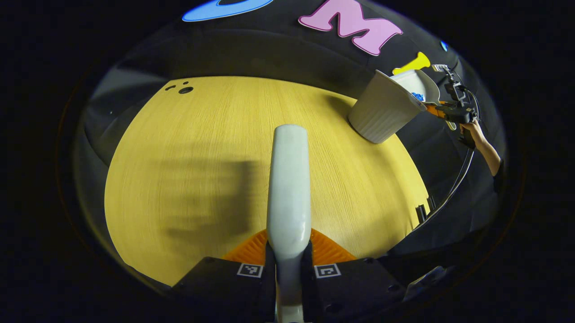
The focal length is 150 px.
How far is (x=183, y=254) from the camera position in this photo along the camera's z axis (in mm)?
140

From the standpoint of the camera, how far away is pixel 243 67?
1.278 feet

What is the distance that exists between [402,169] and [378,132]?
0.21 meters

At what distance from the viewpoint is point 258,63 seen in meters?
0.38

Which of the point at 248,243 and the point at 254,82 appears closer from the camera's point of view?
the point at 248,243

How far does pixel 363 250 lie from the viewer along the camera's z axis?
0.22 m

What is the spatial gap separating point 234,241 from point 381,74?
55.9 cm

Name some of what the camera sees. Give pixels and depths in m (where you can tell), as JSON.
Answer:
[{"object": "small broom", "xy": [289, 179], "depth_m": 0.120}, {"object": "white ribbed garbage bin", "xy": [382, 110], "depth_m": 0.323}, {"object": "wooden tabletop", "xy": [188, 148], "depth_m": 0.239}, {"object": "dustpan", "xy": [420, 85]}]

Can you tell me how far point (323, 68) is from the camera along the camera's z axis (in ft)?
1.40

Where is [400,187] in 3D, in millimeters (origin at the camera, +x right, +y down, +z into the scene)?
(376, 86, 365)

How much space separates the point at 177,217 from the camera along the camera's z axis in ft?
0.56

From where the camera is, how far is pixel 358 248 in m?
0.23

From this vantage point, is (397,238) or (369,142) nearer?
(397,238)

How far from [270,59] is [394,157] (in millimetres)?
616

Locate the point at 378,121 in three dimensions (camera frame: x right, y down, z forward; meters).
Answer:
(0.279, -0.150, 0.356)

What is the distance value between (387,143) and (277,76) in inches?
21.04

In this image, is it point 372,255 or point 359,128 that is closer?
point 372,255

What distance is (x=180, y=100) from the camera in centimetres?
29.5
